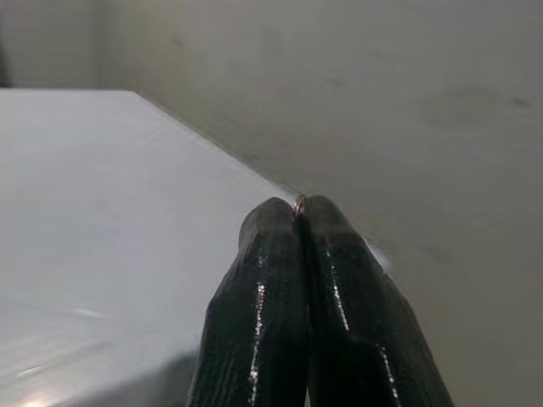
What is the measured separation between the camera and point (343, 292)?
6.4 centimetres

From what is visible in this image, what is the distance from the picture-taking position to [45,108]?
777 millimetres

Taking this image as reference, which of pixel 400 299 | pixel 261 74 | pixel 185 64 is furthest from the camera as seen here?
pixel 185 64

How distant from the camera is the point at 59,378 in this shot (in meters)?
0.208

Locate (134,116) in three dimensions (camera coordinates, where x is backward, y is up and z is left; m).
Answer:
(-0.744, 0.171, 0.269)

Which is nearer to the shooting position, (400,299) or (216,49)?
(400,299)

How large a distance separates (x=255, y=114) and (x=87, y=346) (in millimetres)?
609

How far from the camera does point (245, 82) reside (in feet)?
2.527

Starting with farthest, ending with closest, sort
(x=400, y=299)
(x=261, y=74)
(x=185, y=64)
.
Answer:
(x=185, y=64), (x=261, y=74), (x=400, y=299)

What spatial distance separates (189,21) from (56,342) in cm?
83.3

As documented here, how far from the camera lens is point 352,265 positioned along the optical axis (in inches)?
2.64

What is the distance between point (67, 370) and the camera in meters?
0.212

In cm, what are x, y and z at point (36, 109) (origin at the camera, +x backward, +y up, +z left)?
(-77.3, 19.3, 48.3)

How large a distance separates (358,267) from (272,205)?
0.103 feet

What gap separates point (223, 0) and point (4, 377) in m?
0.770

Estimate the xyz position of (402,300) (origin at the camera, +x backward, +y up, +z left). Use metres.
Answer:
(-0.066, -0.017, -0.022)

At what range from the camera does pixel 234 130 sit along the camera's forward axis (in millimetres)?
815

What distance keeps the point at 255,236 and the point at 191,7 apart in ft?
3.038

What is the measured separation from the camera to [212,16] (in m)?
0.807

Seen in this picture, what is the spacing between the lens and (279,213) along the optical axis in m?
0.087

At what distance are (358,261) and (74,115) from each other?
0.829 m

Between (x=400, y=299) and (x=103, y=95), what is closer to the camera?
(x=400, y=299)

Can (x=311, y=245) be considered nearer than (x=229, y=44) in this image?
Yes
